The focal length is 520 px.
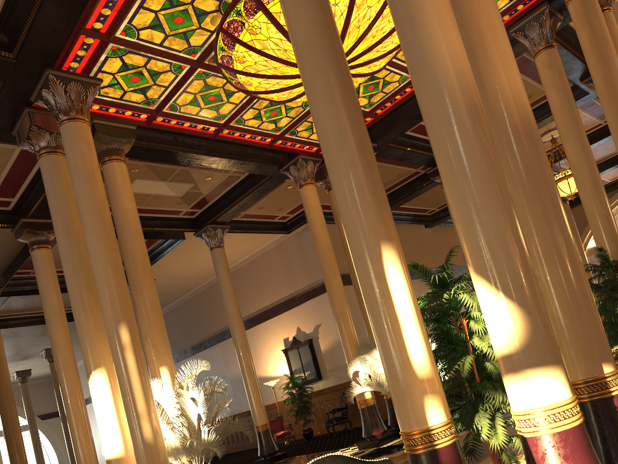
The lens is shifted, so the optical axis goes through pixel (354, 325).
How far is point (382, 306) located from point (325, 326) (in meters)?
12.2

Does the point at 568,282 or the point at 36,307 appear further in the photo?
the point at 36,307

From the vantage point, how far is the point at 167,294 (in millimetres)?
19559

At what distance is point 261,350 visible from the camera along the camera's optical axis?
17.7 m

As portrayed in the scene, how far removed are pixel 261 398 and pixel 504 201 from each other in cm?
1029

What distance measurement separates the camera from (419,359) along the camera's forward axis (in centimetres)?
340

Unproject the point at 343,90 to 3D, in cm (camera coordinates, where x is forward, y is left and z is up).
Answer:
(360, 7, 161)

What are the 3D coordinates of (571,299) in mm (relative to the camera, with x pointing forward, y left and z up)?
(3475, -1461, 169)

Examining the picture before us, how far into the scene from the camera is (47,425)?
2945 centimetres

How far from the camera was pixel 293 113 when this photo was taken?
9.33 meters

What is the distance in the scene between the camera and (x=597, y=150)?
1682cm

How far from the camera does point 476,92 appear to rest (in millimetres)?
3044

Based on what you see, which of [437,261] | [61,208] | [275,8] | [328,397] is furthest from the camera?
[437,261]

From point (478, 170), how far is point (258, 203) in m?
10.7

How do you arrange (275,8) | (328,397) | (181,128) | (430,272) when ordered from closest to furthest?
1. (430,272)
2. (275,8)
3. (181,128)
4. (328,397)

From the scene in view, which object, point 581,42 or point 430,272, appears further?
point 581,42

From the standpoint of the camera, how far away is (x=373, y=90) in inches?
369

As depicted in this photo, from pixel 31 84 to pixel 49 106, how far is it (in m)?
0.29

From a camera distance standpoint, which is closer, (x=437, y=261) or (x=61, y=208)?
(x=61, y=208)

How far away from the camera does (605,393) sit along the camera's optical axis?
3.40 metres

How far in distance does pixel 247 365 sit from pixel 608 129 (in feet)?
38.6

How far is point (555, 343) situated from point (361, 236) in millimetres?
1414

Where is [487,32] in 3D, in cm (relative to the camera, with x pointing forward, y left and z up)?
(367, -93, 204)
